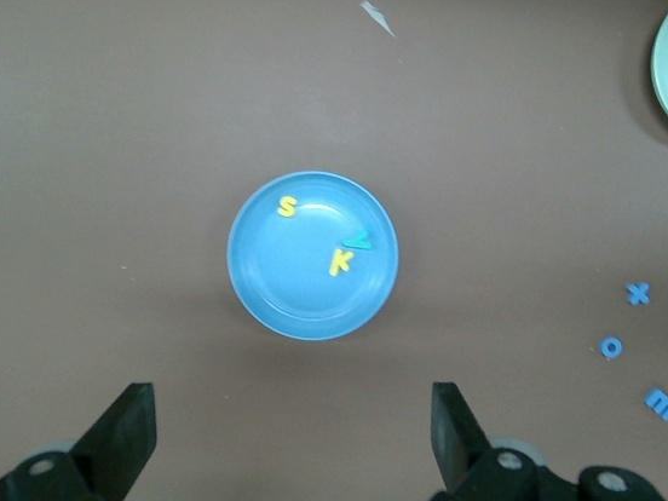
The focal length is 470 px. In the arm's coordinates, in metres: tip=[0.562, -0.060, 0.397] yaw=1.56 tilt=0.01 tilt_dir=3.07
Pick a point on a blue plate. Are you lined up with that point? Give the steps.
Blue plate: at (314, 246)
Spot straight below the gripper: (316, 243)
Error right in the image: about -0.003 m
Error up in the image: about -0.003 m
Image right, in the arm's axes = (cos(yaw), sin(yaw)) = (cos(1.56), sin(1.56)) = (0.011, 1.000)
Image up, in the arm's axes = (-sin(yaw), cos(yaw)) = (-1.000, 0.011)
Move = error right * image right + error up * image up = -0.003 * (0.011, 1.000) + (-0.003) * (-1.000, 0.011) = (0.003, -0.003) m
Goal = tip + move = (0.562, -0.060) + (0.003, -0.003) = (0.565, -0.063) m
Distance to move = sqrt(0.003^2 + (-0.003)^2) = 0.004 m
Lined up (within 0.02 m)? 0.004 < 0.02, so yes
